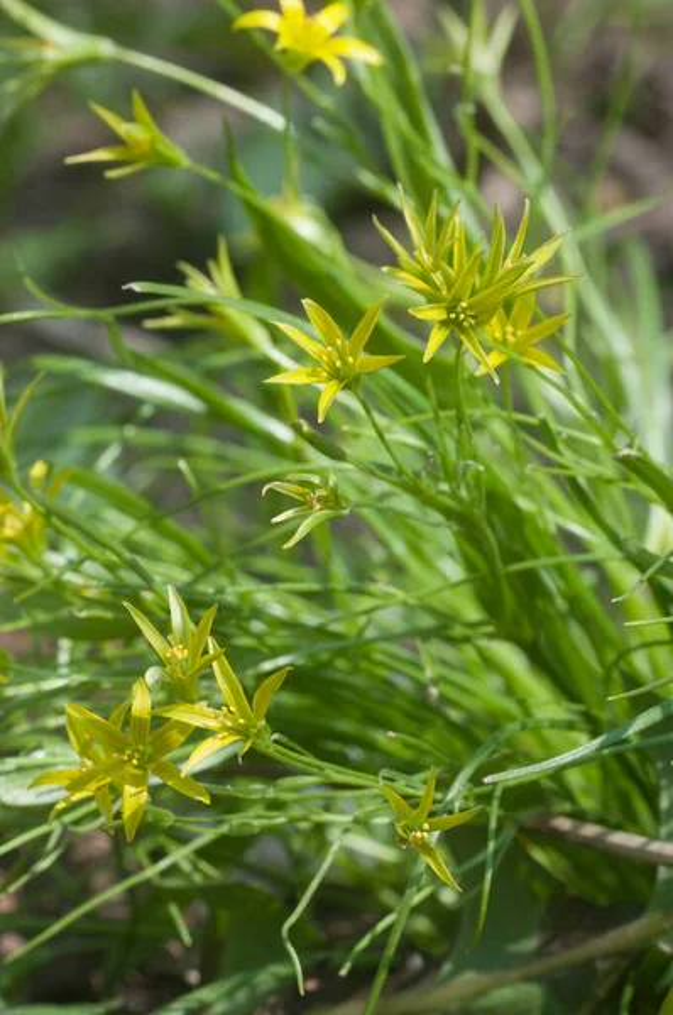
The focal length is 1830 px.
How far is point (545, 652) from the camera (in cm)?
33.0
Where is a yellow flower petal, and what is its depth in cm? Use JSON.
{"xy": [141, 711], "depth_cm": 25.9}
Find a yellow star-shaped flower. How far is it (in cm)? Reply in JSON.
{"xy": [333, 354], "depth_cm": 26.7}
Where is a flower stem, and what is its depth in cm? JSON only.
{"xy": [383, 437], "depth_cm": 26.5}
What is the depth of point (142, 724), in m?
0.26
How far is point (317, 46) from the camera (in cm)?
31.4
